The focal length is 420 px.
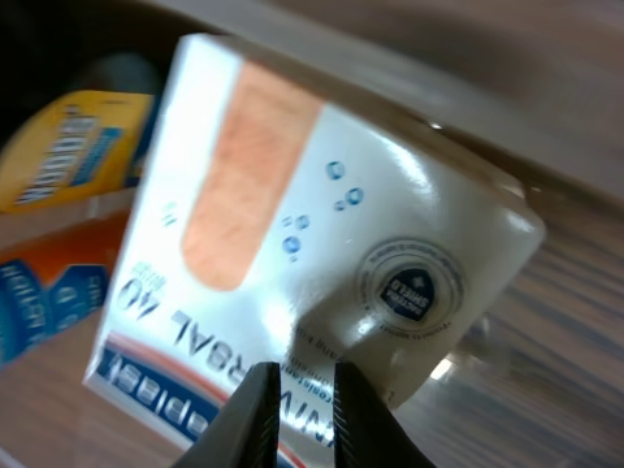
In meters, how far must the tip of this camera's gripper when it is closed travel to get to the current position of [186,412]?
0.038

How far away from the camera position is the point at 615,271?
0.109m

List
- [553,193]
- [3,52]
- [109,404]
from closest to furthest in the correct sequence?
[3,52] → [553,193] → [109,404]

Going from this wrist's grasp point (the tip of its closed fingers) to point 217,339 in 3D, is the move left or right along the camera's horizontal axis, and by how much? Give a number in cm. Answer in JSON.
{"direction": "left", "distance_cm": 2.0}

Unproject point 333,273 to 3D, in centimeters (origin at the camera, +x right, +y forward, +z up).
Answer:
(0.4, 8.5, -0.8)

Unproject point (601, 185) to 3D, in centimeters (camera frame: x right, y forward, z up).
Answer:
(7.1, 10.5, 1.2)

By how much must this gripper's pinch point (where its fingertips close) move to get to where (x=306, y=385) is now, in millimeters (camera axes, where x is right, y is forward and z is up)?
(2, 1, 0)

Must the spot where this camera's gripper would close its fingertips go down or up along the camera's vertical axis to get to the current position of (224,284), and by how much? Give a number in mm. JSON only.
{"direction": "up", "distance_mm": 23}

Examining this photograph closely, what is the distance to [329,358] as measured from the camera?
0.300 ft

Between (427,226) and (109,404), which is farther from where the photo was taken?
(109,404)

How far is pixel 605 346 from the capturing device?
0.116m

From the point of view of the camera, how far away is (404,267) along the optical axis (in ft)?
0.263

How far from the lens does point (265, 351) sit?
0.318 feet

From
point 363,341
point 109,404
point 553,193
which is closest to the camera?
point 363,341

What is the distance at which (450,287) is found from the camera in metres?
0.079

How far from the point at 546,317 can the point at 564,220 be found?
0.092 ft

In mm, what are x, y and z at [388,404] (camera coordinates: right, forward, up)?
(16, 91, -37)

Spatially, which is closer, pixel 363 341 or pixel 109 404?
pixel 363 341

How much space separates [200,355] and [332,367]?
0.035m

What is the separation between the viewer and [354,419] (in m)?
0.067

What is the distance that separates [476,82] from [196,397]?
0.108 m

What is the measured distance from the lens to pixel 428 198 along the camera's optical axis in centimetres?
7.5

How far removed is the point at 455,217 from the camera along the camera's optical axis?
2.95 inches

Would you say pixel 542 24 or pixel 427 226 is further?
pixel 542 24

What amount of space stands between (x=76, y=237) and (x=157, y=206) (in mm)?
36

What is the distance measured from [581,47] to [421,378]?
84 mm
